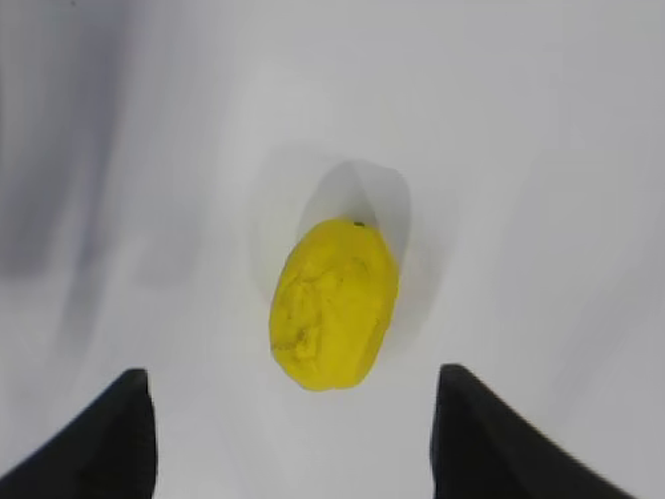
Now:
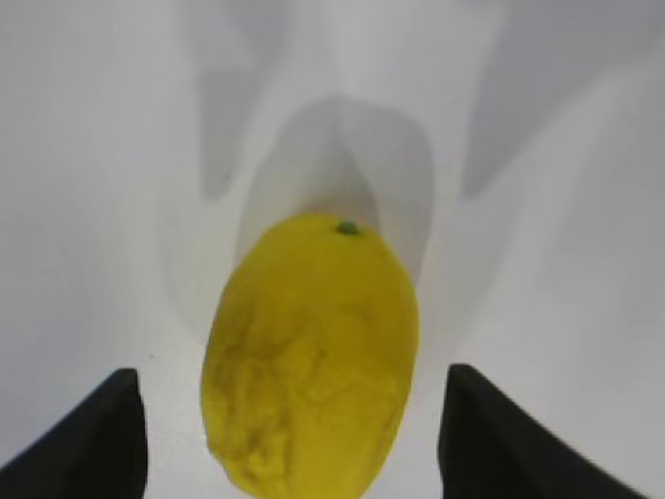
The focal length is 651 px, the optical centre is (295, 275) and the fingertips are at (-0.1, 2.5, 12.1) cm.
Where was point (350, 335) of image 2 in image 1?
[357, 272]
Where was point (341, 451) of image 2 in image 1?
[348, 342]
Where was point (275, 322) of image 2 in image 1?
[318, 263]
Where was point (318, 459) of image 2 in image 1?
[335, 344]
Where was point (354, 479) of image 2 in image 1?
[355, 364]
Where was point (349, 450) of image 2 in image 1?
[352, 342]
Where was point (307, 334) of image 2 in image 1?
[333, 269]
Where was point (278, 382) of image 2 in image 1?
[317, 295]
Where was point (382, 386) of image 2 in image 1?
[373, 302]
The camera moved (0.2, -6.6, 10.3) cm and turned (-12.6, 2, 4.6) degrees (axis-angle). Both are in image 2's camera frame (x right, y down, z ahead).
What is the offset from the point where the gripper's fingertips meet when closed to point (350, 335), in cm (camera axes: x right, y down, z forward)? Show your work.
In image 1: (357, 272)
Lens distortion: small
Corrected for the turn = (357, 272) rotated by (12.6, -2, -4.6) degrees = (329, 122)
Disparity in y = 122 - 335 = -213 px
Pixels from centre = 122 - 275 = -153 px
Depth = (focal length · move down - pixels from centre · move ahead) / disparity = (651 · (-6.6) - (-153) · 10.3) / (-213) = (-4296.6 - (-1575.9)) / (-213) = -2720.7 / (-213) = 12.8 cm
Right of the camera = (x - centre x) · depth / focal length = (350 - 295) · 12.8 / 651 = 1.1 cm
Down from the camera = (y - centre y) · depth / focal length = (335 - 275) · 12.8 / 651 = 1.2 cm
From the fingertips = (right, down, depth) - fingertips = (1.1, 1.2, 12.8) - (-0.1, 2.5, 12.1) = (1.2, -1.3, 0.7) cm
Would the fingertips close on that exact spot? maybe
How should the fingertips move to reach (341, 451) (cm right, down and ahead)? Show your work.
In image 1: (348, 342)
Lens distortion: small
Corrected for the turn = (348, 342) rotated by (12.6, -2, -4.6) degrees = (325, 195)
Disparity in y = 195 - 451 = -256 px
Pixels from centre = 195 - 275 = -80 px
Depth = (focal length · move down - pixels from centre · move ahead) / disparity = (651 · (-6.6) - (-80) · 10.3) / (-256) = (-4296.6 - (-824)) / (-256) = -3472.6 / (-256) = 13.6 cm
Right of the camera = (x - centre x) · depth / focal length = (341 - 295) · 13.6 / 651 = 1.0 cm
Down from the camera = (y - centre y) · depth / focal length = (451 - 275) · 13.6 / 651 = 3.7 cm
From the fingertips = (right, down, depth) - fingertips = (1.0, 3.7, 13.6) - (-0.1, 2.5, 12.1) = (1.1, 1.2, 1.5) cm
Would the fingertips close on that exact spot? maybe
